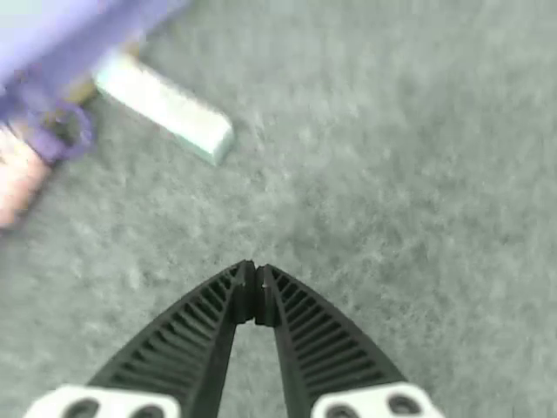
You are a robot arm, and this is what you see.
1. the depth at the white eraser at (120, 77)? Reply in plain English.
About 16.5 centimetres from the camera.
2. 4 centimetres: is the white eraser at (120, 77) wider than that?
no
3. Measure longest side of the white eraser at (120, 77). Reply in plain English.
That's around 6.7 centimetres.
